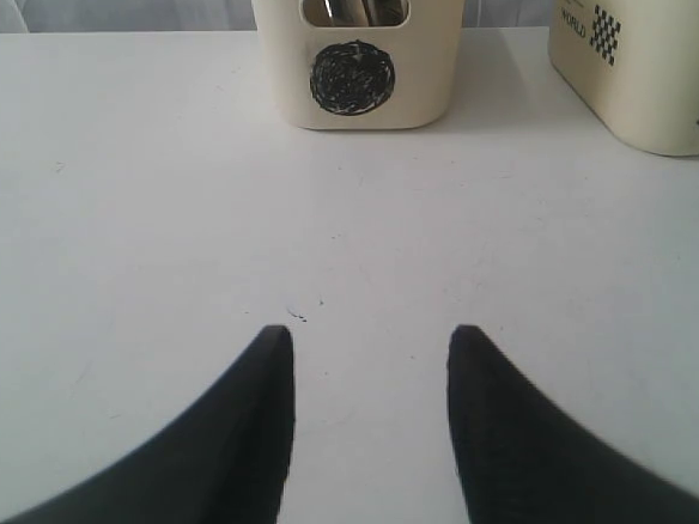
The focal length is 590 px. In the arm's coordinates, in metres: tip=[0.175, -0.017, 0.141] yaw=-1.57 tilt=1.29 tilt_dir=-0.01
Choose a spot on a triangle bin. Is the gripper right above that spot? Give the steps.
Triangle bin: pixel (652, 58)
Where the gripper would land: below the picture
Error right in the picture: about 0.201 m
Error up in the picture: about 0.321 m
Picture right, in the arm's axes = (cos(yaw), sin(yaw)) = (cos(-1.57), sin(-1.57)) = (0.001, -1.000)
Picture up, in the arm's axes = (-sin(yaw), cos(yaw)) = (1.000, 0.001)
Move = error right * picture right + error up * picture up = 0.201 * (0.001, -1.000) + 0.321 * (1.000, 0.001) = (0.321, -0.201) m
New position = tip + move = (0.175, -0.017) + (0.321, -0.201) = (0.496, -0.218) m
Length of the move = sqrt(0.321^2 + (-0.201)^2) = 0.379 m
Lined up (within 0.02 m)? 0.379 >= 0.02, so no
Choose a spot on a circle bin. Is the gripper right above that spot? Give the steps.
Circle bin: pixel (353, 22)
Where the gripper would land: below the picture
Error right in the picture: about -0.009 m
Error up in the picture: about 0.363 m
Picture right, in the arm's axes = (cos(yaw), sin(yaw)) = (cos(-1.57), sin(-1.57)) = (0.001, -1.000)
Picture up, in the arm's axes = (-sin(yaw), cos(yaw)) = (1.000, 0.001)
Move = error right * picture right + error up * picture up = -0.009 * (0.001, -1.000) + 0.363 * (1.000, 0.001) = (0.363, 0.009) m
New position = tip + move = (0.175, -0.017) + (0.363, 0.009) = (0.538, -0.008) m
Length of the move = sqrt(0.363^2 + 0.009^2) = 0.363 m
Lined up (within 0.02 m)? 0.363 >= 0.02, so no
